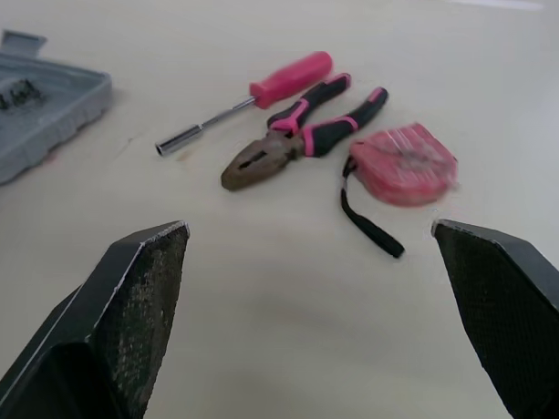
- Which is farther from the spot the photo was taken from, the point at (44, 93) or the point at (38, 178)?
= point at (44, 93)
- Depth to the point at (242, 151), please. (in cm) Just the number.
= 22.1
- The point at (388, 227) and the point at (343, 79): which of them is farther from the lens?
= point at (343, 79)
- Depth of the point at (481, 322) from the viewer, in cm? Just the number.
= 7.8
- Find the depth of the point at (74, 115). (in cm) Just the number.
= 24.2
